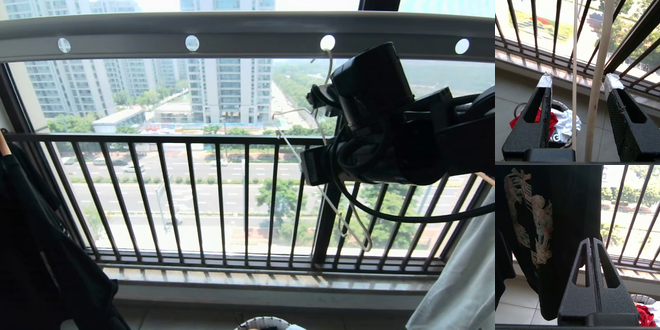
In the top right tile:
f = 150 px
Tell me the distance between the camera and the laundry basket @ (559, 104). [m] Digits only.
1.01

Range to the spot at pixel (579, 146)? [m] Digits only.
1.25

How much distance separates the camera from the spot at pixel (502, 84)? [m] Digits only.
1.30

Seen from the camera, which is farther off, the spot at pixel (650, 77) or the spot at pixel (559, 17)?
spot at pixel (650, 77)

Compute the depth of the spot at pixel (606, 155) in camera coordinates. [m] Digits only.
1.26

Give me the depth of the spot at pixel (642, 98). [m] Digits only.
1.20

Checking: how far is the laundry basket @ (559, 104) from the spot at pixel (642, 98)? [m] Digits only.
0.66

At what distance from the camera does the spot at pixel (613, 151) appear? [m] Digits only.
1.28

